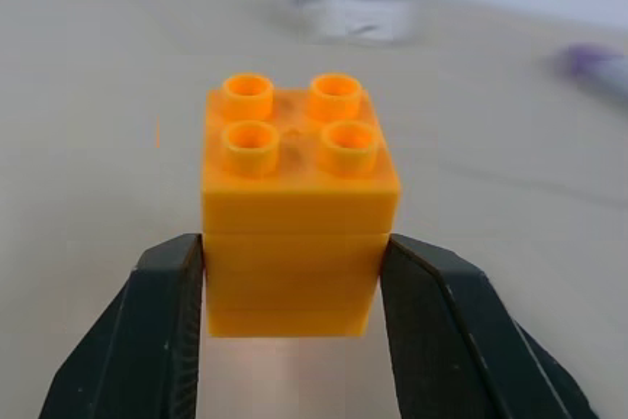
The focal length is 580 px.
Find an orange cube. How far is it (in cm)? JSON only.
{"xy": [299, 180], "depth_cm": 8.9}
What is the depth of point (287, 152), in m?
0.094
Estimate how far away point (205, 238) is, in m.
0.094
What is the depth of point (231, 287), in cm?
10.1
